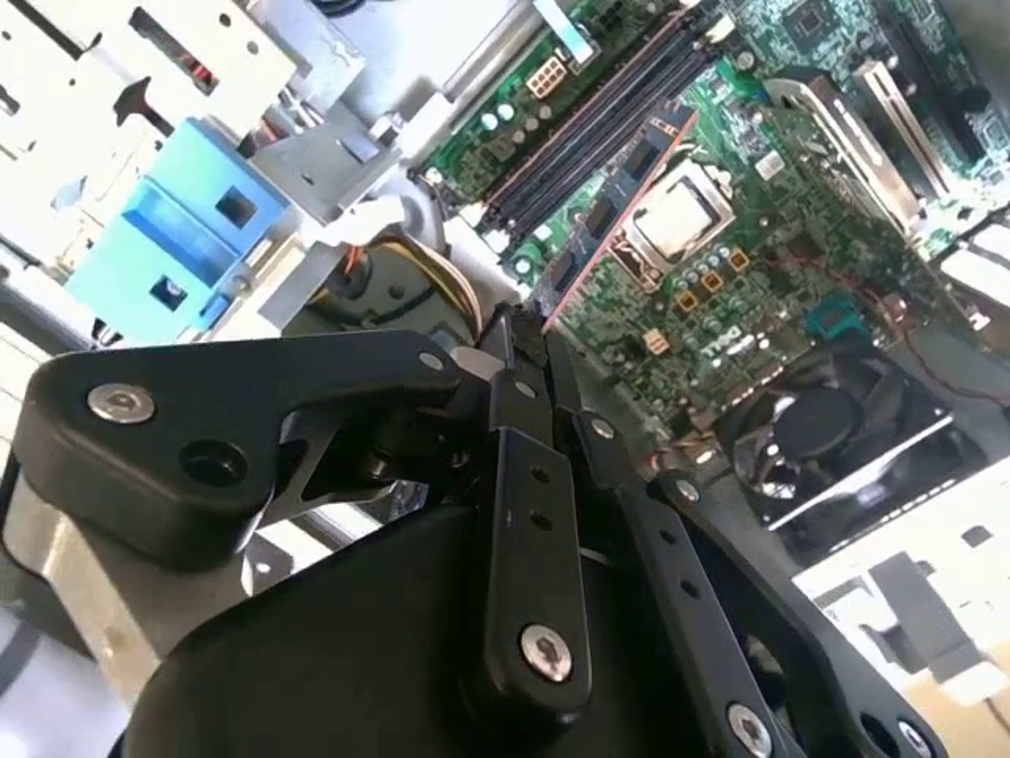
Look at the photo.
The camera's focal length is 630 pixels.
Hit the black fan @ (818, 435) sideways toward the nearest side edge of the frame. Which way is that, left or right? Answer in JSON.
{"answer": "right"}

If the photo were mistakenly rotated 180 degrees and then flipped left-to-right, which side of centre would the black fan be on, left or right? Answer in JSON.
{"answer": "right"}

Pushed sideways the short way to the frame's border, which border does the green motherboard @ (685, 343) hit, left or right? Answer in JSON.
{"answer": "right"}

